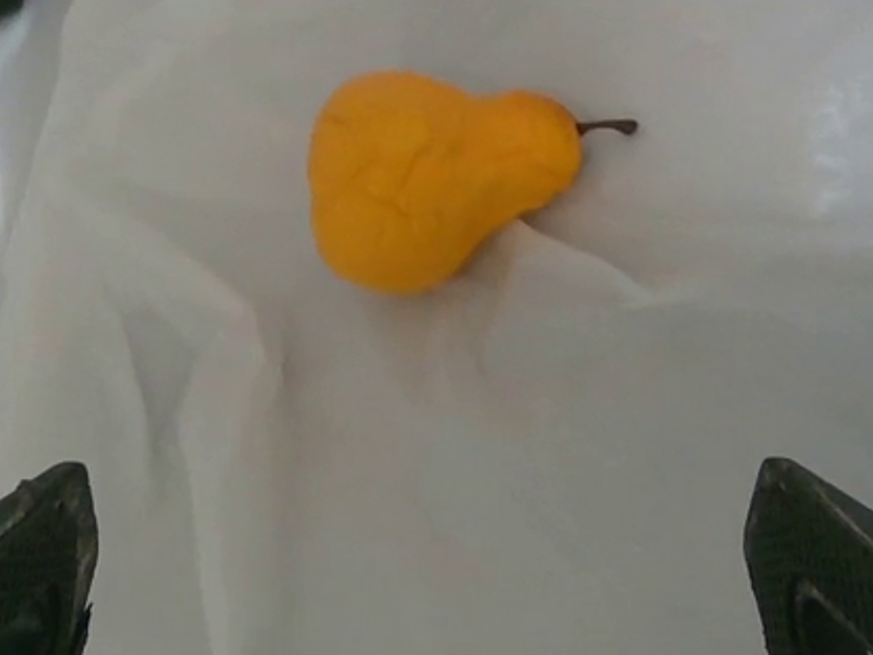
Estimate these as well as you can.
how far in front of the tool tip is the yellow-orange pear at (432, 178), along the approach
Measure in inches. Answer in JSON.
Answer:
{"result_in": 5.8}
